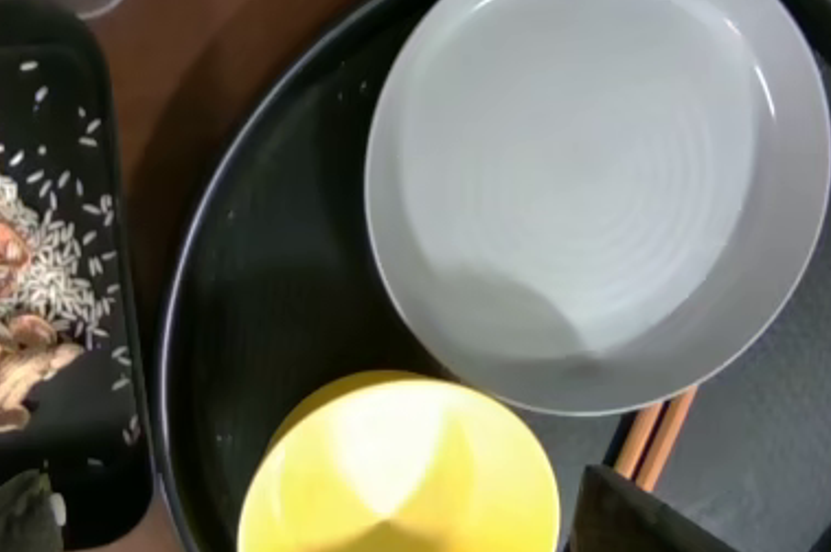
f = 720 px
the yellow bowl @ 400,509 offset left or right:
3.4 centimeters right.
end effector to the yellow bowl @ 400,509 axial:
15.7 centimeters.
